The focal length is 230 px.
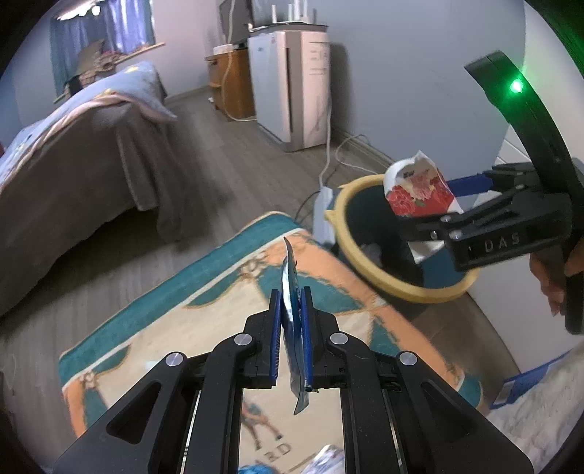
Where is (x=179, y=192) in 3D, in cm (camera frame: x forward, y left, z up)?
(70.8, 39.6, 17.0)

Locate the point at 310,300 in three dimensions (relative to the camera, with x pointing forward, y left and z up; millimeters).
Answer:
(101, -8, -28)

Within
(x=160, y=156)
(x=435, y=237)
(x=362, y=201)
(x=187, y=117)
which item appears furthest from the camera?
(x=187, y=117)

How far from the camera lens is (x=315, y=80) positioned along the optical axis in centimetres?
76.8

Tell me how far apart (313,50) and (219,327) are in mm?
981

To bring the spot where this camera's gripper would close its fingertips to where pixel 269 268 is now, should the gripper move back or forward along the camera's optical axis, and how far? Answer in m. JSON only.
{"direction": "forward", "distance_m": 0.170}

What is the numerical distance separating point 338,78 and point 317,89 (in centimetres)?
13.8

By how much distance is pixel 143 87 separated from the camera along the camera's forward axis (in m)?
0.467

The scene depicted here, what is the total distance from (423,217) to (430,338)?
0.465 meters

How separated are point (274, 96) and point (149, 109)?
1.812 ft

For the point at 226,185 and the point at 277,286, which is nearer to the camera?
the point at 277,286

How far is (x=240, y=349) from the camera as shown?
69 mm

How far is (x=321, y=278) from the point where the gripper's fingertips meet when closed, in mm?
165

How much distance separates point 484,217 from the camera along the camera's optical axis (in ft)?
0.299

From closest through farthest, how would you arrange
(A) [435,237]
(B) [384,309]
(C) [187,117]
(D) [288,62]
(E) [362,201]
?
(A) [435,237], (B) [384,309], (E) [362,201], (D) [288,62], (C) [187,117]

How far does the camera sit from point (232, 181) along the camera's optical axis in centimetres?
85.8

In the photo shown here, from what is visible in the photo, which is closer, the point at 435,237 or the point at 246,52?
the point at 435,237

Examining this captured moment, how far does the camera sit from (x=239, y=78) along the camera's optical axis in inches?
44.65

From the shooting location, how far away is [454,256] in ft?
0.295

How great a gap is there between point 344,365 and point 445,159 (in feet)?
2.505

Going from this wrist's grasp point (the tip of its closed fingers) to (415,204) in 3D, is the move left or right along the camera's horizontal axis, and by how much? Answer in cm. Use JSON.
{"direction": "right", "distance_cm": 10.0}

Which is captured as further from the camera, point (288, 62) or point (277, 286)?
point (288, 62)

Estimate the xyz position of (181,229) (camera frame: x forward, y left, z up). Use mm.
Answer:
(690, 374, 39)

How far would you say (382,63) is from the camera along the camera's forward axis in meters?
0.580

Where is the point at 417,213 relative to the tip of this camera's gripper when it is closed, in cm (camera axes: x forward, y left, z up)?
(2.8, -9.9, 5.7)

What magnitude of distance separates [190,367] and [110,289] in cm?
74.3

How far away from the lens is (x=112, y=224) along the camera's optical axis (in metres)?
0.730
